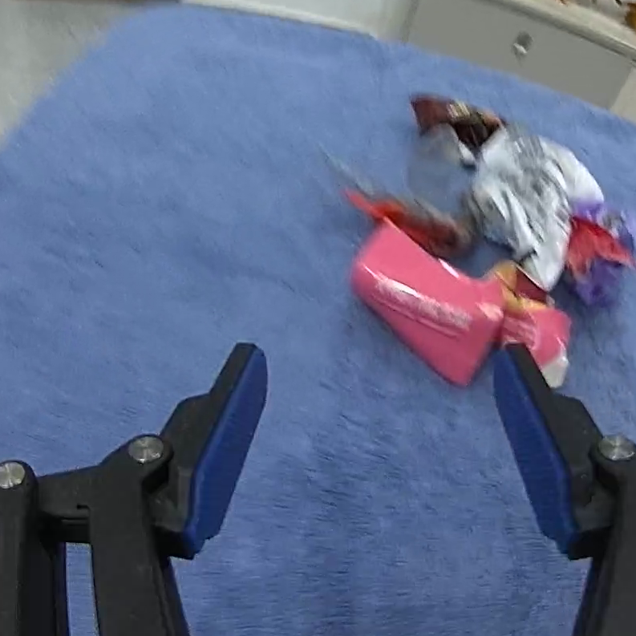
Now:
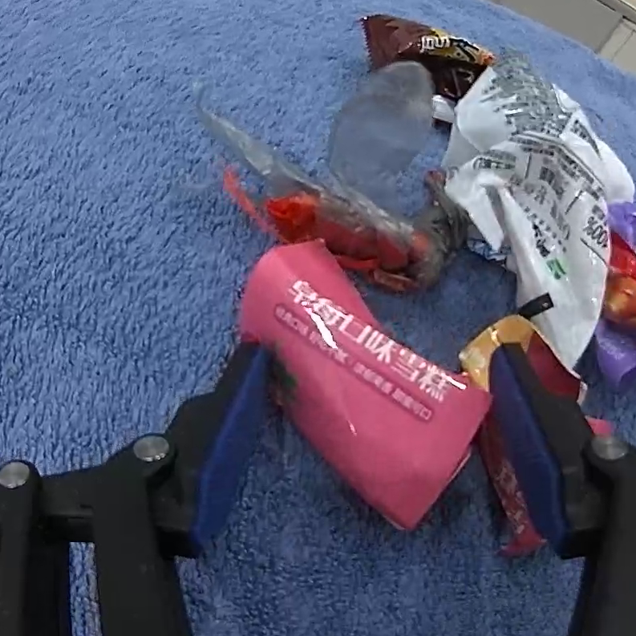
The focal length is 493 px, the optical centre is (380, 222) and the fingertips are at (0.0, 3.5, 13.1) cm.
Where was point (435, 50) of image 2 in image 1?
[459, 118]
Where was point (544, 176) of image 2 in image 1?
[533, 188]
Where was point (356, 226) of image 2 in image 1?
[423, 219]
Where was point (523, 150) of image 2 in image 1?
[522, 173]
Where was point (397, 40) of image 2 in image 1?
[434, 112]
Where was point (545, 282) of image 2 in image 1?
[532, 243]
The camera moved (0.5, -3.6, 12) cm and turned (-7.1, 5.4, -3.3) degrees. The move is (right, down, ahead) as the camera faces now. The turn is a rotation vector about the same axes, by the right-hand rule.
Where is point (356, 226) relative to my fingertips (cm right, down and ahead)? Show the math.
Same point in image 1: (423, 219)
Lens distortion: small
With the camera's turn undone = (423, 219) rotated by (7.1, -5.4, 3.3) degrees = (378, 159)
Shift in y = 159 - 226 = -67 px
Pixels from centre = 159 - 222 = -63 px
Depth = (focal length * move down - pixels from centre * move ahead) / shift = (493 * (-3.6) - (-63) * 12) / (-67) = (-1774.8 - (-756)) / (-67) = -1018.8 / (-67) = 15.2 cm
Right of the camera = (x - centre x) * depth / focal length = (356 - 380) * 15.2 / 493 = -0.7 cm
Down from the camera = (y - centre y) * depth / focal length = (226 - 222) * 15.2 / 493 = 0.1 cm
From the fingertips = (right, down, depth) - fingertips = (-0.7, 0.1, 15.2) - (0.0, 3.5, 13.1) = (-0.7, -3.4, 2.1) cm
Between the fingers? no
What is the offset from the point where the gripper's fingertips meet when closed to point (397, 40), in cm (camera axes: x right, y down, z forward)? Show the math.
Same point in image 1: (434, 112)
Lens distortion: small
With the camera's turn undone = (434, 112) rotated by (7.1, -5.4, 3.3) degrees = (397, 49)
Shift in y = 49 - 40 = 9 px, too small to triangulate
Estimated depth ≈ 21.1 cm
Right of the camera ≈ 0.7 cm
Down from the camera ≈ -8.2 cm
From the fingertips = (right, down, depth) - fingertips = (0.7, -8.2, 21.1) - (0.0, 3.5, 13.1) = (0.7, -11.7, 8.0) cm
Between the fingers? no
